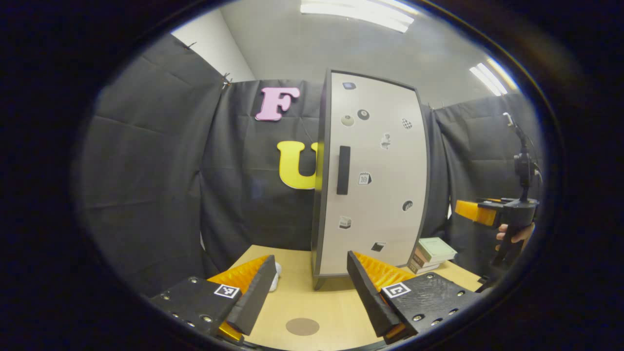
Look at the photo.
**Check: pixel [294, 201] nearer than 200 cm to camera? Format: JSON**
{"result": true}

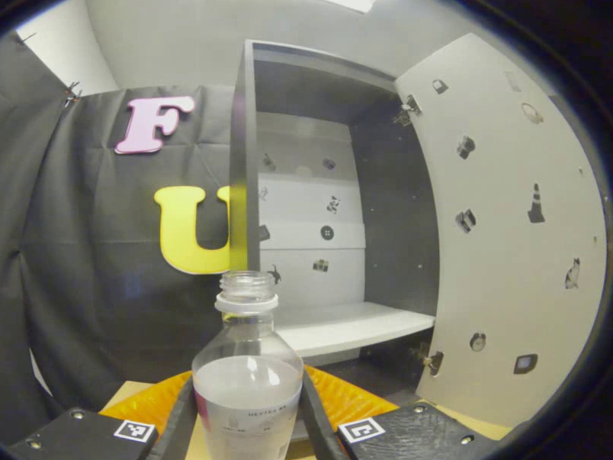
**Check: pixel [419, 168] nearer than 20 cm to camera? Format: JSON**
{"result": false}

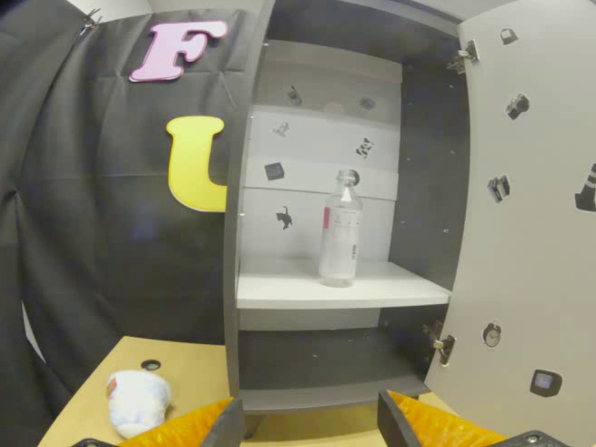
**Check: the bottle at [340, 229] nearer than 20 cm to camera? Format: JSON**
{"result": false}

